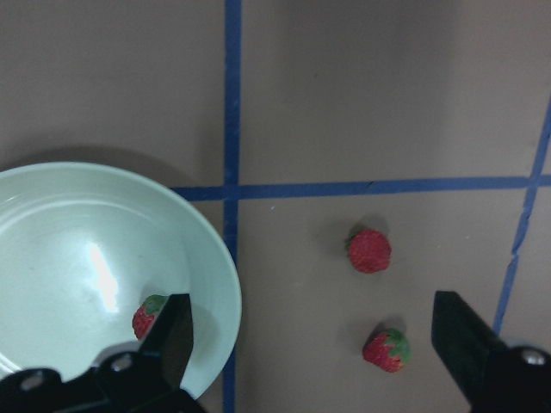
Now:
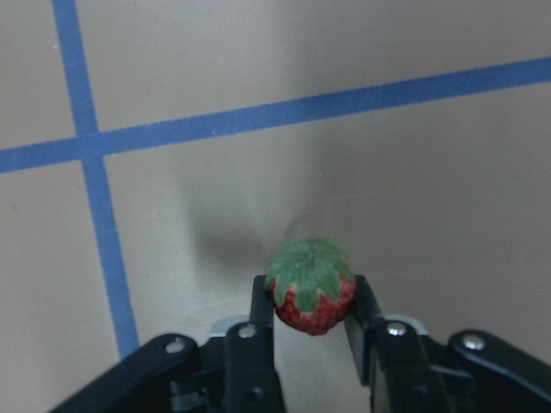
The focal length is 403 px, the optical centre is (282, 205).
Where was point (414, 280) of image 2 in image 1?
out of view
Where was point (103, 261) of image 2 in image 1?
out of view
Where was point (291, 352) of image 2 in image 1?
out of view
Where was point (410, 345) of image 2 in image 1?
on the gripper
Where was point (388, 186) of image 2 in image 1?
out of view
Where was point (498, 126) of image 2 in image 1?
out of view
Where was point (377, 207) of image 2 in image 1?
out of view
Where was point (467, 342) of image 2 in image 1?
on the gripper
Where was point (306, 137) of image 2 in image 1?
out of view
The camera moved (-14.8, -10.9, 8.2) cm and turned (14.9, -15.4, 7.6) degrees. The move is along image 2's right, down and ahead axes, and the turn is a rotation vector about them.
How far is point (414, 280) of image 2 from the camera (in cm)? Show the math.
Same point in image 1: out of view, so can't triangulate
Estimated depth ≈ 17.5 cm
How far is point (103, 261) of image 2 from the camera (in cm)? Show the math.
Same point in image 1: out of view, so can't triangulate
Estimated depth ≈ 17.7 cm
